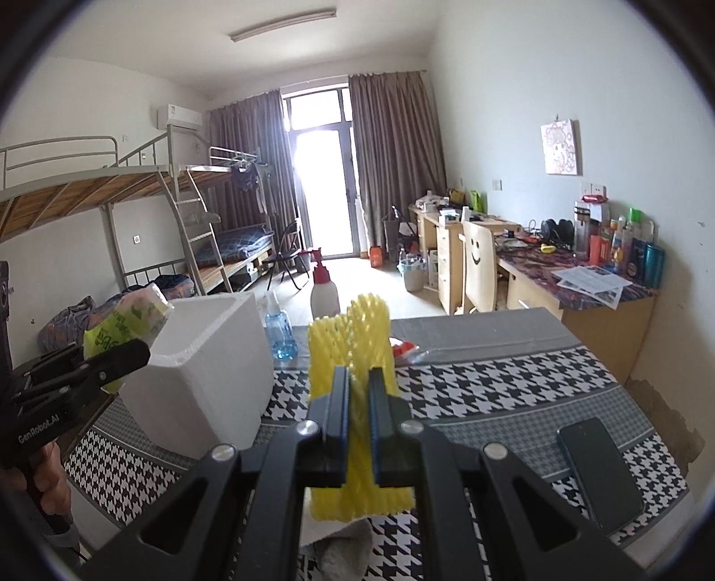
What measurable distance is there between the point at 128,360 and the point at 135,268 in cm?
296.2

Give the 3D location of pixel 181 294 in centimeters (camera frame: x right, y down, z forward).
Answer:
(-128.7, -7.5, 169.4)

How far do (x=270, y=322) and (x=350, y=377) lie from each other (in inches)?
14.99

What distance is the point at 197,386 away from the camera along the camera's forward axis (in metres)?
0.219

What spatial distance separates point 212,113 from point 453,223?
157.63 inches

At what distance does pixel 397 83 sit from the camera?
2.863 m

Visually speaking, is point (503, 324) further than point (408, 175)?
No

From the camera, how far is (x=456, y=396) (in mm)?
354

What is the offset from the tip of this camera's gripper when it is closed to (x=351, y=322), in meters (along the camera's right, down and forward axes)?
(-0.005, -0.027, 0.014)

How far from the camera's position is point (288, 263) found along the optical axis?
3464 mm

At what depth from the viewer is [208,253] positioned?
299.9cm

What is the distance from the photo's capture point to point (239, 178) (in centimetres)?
258.6

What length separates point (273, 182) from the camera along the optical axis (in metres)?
3.469

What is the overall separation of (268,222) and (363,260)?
145.1 cm

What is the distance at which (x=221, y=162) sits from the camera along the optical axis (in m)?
2.431

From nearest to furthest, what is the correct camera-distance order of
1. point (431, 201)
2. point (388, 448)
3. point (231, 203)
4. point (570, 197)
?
point (388, 448)
point (570, 197)
point (431, 201)
point (231, 203)

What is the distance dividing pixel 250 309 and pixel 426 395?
10.60 inches

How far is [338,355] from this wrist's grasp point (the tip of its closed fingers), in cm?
1.7

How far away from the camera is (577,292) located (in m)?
0.585

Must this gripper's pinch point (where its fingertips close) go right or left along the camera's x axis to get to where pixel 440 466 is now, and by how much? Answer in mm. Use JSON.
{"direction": "right", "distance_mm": 20}

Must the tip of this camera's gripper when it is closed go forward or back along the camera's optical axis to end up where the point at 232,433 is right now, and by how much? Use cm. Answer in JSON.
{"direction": "forward", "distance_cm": 13.4}

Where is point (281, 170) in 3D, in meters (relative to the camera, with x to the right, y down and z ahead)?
(-1.072, -1.887, 3.411)

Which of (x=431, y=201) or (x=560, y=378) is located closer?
(x=560, y=378)

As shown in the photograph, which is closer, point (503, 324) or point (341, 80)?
point (503, 324)

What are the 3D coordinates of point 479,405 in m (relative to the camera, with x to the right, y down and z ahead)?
(0.165, 0.137, 0.329)

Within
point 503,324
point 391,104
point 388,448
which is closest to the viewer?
point 388,448

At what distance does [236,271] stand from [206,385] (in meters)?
2.750
